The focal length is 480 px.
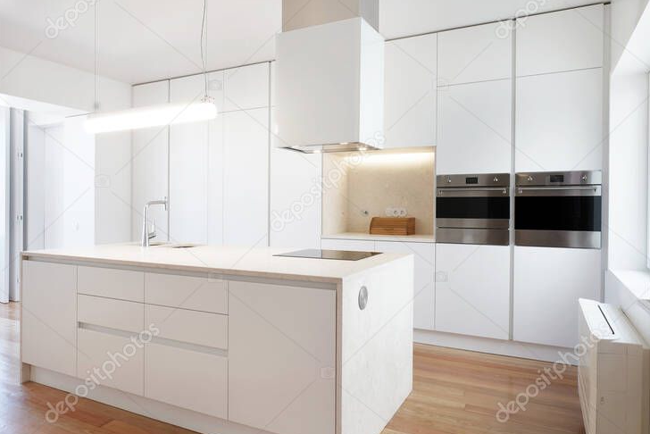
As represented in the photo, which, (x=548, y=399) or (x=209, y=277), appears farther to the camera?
(x=548, y=399)

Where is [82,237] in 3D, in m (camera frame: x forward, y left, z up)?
(5.46, 2.91, -0.25)

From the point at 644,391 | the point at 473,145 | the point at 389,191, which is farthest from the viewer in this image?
the point at 389,191

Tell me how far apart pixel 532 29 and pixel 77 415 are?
163 inches

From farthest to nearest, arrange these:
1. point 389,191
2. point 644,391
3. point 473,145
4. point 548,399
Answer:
1. point 389,191
2. point 473,145
3. point 548,399
4. point 644,391

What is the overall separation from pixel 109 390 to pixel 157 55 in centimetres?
336

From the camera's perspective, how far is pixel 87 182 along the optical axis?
214 inches

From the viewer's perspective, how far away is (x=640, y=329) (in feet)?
7.85

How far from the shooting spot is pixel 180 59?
16.0 feet

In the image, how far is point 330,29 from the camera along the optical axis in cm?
282

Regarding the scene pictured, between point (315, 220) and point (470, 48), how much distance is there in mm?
1969

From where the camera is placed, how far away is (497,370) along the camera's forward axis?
11.8 ft

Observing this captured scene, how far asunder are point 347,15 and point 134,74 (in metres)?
3.50

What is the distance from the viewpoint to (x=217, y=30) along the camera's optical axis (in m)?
4.11

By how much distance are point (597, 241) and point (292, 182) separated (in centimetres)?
258

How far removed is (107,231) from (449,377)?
164 inches

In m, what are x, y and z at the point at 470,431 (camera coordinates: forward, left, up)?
(2.56, -0.75, -1.13)

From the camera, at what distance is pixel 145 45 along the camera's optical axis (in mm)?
4432

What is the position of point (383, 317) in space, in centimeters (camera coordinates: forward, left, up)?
(248, -29, -52)

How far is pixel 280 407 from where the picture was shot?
2129 mm

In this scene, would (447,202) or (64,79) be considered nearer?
(447,202)

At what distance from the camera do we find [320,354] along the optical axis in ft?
6.68

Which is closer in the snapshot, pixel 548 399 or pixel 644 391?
pixel 644 391
